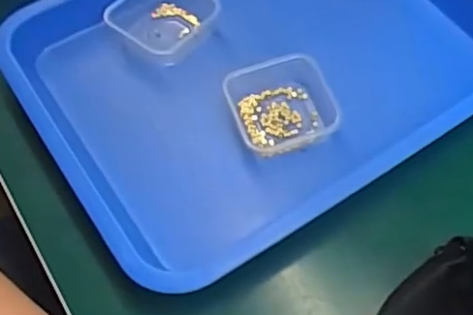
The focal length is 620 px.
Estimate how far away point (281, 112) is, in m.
0.482
